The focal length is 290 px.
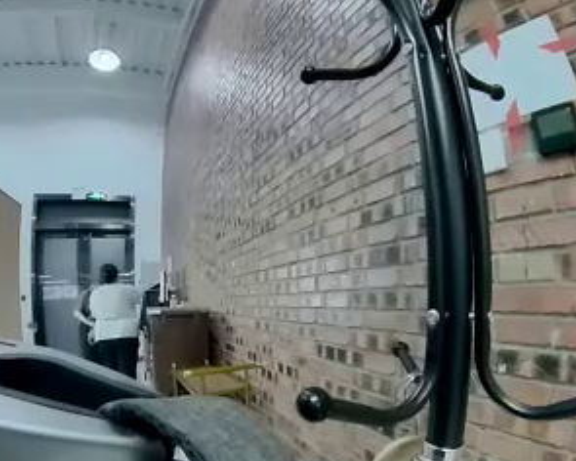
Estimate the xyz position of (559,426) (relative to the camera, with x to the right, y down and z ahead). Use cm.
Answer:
(48.2, 30.0, 32.0)

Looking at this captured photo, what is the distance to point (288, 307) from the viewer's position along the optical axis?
1164mm

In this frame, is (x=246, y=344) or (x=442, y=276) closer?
(x=442, y=276)

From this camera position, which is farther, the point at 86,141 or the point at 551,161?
the point at 86,141

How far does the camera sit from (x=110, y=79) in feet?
16.246

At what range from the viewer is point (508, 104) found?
20.74 inches

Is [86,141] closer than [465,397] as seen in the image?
No

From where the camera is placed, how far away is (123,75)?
16.589 ft

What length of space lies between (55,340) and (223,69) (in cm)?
455.9

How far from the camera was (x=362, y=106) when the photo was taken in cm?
92.0

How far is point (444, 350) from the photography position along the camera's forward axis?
19.5cm

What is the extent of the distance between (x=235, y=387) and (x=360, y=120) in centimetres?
128.7

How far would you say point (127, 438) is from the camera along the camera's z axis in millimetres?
66

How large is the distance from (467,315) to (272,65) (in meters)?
1.614

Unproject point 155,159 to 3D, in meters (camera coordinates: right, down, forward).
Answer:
(-2.242, -1.296, 5.039)

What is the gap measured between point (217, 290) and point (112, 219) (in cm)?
362.3

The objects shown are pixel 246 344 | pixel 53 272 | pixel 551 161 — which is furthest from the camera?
pixel 53 272

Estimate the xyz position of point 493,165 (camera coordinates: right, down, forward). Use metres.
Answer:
(0.407, -0.155, 0.548)

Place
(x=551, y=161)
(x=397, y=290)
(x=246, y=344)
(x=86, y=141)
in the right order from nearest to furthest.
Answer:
1. (x=551, y=161)
2. (x=397, y=290)
3. (x=246, y=344)
4. (x=86, y=141)

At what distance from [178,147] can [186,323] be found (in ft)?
8.801

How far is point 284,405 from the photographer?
1101 mm

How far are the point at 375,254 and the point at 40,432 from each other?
31.65 inches

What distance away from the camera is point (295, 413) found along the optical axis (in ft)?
3.361
